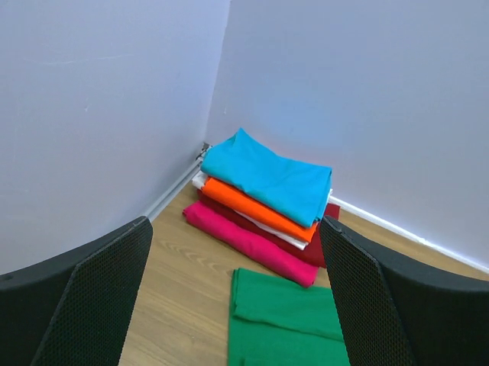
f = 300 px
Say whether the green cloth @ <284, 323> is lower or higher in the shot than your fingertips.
lower
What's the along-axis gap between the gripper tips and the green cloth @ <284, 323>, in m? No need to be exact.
0.06
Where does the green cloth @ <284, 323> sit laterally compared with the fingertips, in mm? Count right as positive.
+67
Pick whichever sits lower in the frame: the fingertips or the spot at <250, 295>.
the spot at <250, 295>
